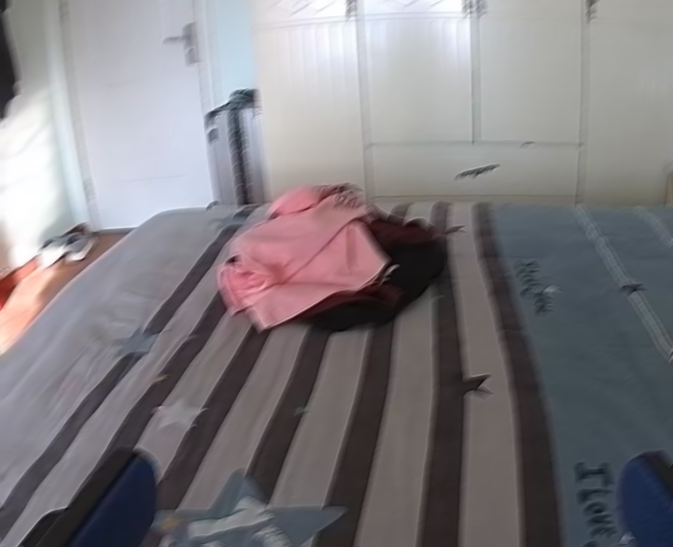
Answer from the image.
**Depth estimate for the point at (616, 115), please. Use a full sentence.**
From where the picture was taken, the point at (616, 115) is about 68.8 inches away.

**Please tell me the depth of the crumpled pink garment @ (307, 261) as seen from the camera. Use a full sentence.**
The distance from the camera to the crumpled pink garment @ (307, 261) is 37.7 inches.

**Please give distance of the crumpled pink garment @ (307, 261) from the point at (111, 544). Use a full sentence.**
The crumpled pink garment @ (307, 261) and the point at (111, 544) are 34.2 inches apart.

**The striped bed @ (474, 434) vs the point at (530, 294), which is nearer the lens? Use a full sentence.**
From the camera's viewpoint, the closer of the striped bed @ (474, 434) and the point at (530, 294) is the striped bed @ (474, 434).

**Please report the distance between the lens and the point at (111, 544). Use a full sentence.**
The camera is separated from the point at (111, 544) by 3.6 inches.

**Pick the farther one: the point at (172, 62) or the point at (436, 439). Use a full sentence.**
Of the point at (172, 62) and the point at (436, 439), the one sitting further away is the point at (172, 62).

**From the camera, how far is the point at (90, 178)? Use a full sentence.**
In this image, the depth of the point at (90, 178) is roughly 110.8 inches.

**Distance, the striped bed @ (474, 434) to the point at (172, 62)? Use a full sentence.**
The direct distance between the striped bed @ (474, 434) and the point at (172, 62) works out to 94.6 inches.

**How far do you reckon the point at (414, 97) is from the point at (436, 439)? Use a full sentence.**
The point at (414, 97) and the point at (436, 439) are 58.5 inches apart.

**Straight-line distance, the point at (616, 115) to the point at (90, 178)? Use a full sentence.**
Going straight from the point at (616, 115) to the point at (90, 178) covers 102.0 inches.

